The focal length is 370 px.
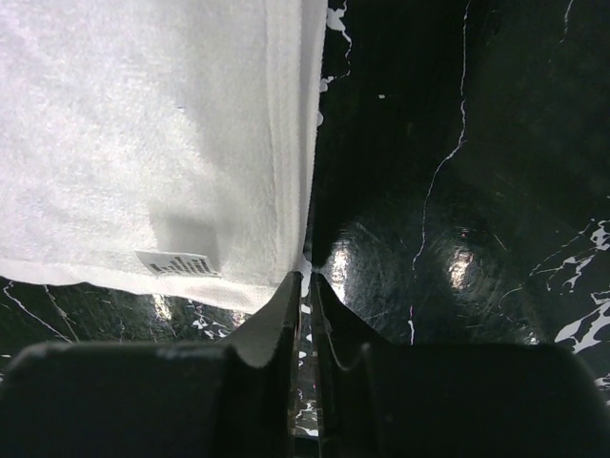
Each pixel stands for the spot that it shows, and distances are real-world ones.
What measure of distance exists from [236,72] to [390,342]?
8.1cm

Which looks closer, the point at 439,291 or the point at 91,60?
the point at 91,60

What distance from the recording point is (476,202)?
0.13m

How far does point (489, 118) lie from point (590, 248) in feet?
0.22

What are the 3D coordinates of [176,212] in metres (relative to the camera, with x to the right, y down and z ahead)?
(-0.049, -0.008, 0.137)

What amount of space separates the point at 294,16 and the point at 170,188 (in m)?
0.07

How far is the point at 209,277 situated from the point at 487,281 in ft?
0.37

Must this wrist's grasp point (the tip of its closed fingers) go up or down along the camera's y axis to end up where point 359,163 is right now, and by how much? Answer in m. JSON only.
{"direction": "up", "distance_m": 0.042}

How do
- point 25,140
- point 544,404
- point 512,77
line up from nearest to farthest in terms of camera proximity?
point 544,404 → point 512,77 → point 25,140

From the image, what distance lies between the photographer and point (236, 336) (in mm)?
86

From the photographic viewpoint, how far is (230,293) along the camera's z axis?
0.534 feet

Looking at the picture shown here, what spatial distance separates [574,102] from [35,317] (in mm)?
257

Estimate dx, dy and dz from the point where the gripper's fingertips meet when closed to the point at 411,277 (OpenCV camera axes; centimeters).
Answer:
(4.4, -0.1, 0.3)

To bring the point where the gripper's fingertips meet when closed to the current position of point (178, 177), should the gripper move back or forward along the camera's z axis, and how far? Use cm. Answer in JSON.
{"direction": "back", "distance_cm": 2.1}

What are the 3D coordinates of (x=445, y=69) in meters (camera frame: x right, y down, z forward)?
(0.037, -0.045, 0.101)

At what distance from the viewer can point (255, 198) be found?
0.425 ft

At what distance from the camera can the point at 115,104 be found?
0.368 feet

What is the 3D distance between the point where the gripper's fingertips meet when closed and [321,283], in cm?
1.9

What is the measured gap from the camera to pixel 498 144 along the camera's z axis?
0.371ft

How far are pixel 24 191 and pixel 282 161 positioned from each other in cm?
9.9

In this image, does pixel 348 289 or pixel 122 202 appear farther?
pixel 348 289

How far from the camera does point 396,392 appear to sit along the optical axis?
1.53 inches

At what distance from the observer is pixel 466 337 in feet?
0.57

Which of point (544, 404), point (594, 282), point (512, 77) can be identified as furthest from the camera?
point (594, 282)

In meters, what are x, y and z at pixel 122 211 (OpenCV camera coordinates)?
(-0.070, -0.008, 0.139)

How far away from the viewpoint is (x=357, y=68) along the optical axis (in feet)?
0.34

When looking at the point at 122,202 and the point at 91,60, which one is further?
the point at 122,202
